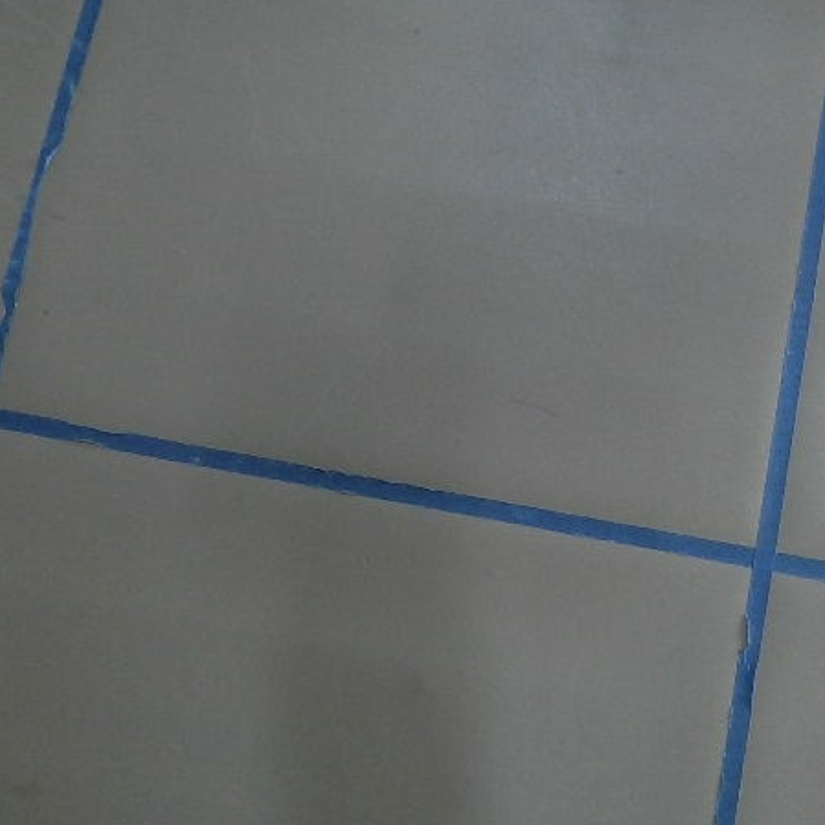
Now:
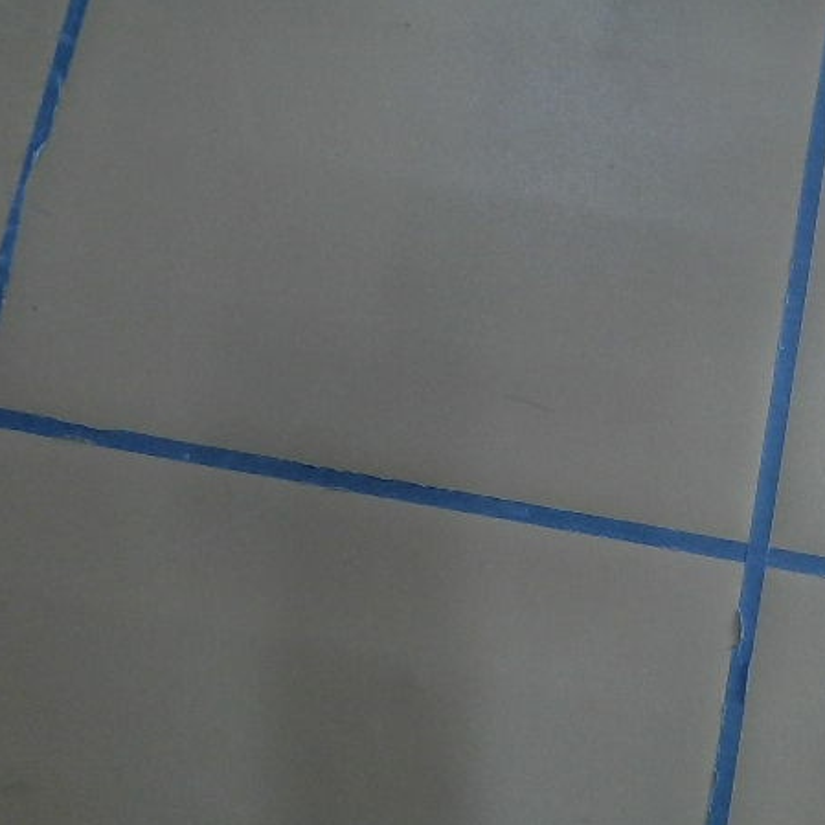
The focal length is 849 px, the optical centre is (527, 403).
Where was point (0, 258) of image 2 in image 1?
[12, 262]
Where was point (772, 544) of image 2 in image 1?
[779, 549]
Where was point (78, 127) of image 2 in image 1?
[89, 132]
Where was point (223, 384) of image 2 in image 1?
[232, 388]
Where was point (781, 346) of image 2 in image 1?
[788, 351]
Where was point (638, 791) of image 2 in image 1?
[644, 794]
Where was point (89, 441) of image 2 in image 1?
[99, 444]
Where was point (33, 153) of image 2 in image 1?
[46, 158]
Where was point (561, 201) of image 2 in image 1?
[569, 206]
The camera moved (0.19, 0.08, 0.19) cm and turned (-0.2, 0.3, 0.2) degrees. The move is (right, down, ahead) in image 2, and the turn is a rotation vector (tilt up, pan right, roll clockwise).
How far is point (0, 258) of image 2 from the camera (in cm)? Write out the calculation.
Match in image 1: (12, 262)
Lens distortion: small
Without the rotation = (12, 262) rotated by (0.2, -0.3, -0.2) degrees = (5, 260)
Disparity in x = 5 - 0 = 5 px, too small to triangulate
Depth ≈ 43.3 cm
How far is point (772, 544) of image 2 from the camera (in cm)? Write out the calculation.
Match in image 1: (779, 549)
Lens distortion: small
Without the rotation = (779, 549) rotated by (0.2, -0.3, -0.2) degrees = (775, 545)
Disparity in x = 775 - 772 = 3 px, too small to triangulate
Depth ≈ 42.4 cm
